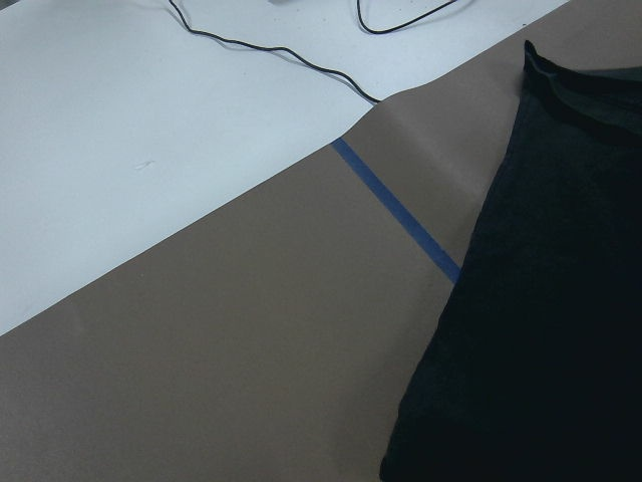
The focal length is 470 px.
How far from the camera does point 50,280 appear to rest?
1.579ft

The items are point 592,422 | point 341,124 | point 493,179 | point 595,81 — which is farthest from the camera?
point 341,124

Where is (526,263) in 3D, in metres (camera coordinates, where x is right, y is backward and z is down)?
(0.130, -0.296, 0.013)

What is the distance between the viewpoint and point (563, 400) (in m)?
0.25

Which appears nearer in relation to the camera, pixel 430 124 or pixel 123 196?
pixel 430 124

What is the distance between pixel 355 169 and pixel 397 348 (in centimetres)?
14.1

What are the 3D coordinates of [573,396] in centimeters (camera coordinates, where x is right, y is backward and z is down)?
(13.7, -25.4, 8.3)

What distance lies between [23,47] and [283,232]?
2.054 ft

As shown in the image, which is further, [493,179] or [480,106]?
[480,106]

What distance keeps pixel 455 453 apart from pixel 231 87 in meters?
0.49

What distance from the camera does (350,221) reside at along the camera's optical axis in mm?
334

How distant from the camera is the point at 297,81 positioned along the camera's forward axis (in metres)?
0.57

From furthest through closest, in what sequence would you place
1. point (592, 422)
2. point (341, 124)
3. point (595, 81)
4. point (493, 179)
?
point (341, 124), point (595, 81), point (493, 179), point (592, 422)

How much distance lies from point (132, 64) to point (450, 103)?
0.47 m

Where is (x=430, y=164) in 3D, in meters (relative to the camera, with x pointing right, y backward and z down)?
(0.081, -0.346, -0.059)

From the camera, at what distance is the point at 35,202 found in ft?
1.77

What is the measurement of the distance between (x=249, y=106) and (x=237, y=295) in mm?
311

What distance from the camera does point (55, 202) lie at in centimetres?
53.6

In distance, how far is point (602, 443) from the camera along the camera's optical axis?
24.1 centimetres

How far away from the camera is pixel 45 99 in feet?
2.07

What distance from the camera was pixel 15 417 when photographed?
0.31 metres

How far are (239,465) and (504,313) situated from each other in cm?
18.0

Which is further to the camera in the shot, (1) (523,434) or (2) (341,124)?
(2) (341,124)
